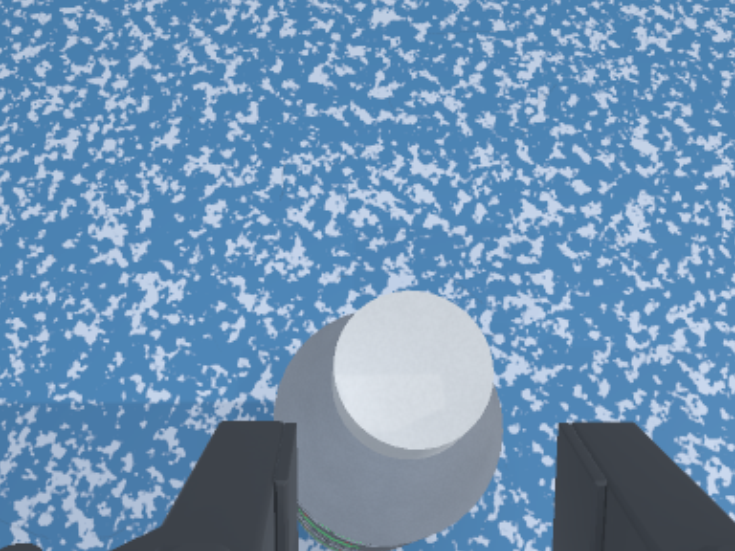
Q1. Range to the surface at (634, 383)?
a. 22.4 in
b. 13.0 in
A1. b

Q2. Could you tell me how far apart the bottle at (397, 408) and the surface at (108, 50) really are?
a. 7.4 in
b. 11.4 in
A2. b

Q3. Is the camera more than 10 in away from the bottle at (397, 408)?
a. No
b. Yes
A3. a

Q4. Estimate depth: the surface at (37, 247).
a. 13.1 in
b. 21.2 in
A4. a

Q5. Estimate how far from the lens the surface at (399, 525) is.
a. 7.2 in
b. 2.2 in
c. 3.9 in
d. 1.2 in
A5. a

Q6. What's the distance from my viewpoint to the surface at (552, 498)?
a. 17.5 in
b. 12.3 in
A6. b

Q7. Compute the norm of the vector from the surface at (634, 383) to the surface at (536, 460).
a. 0.5 in
b. 1.0 in
c. 2.1 in
A7. c

Q8. Is the surface at (108, 50) out past 10 in from the camera?
a. Yes
b. No
A8. a

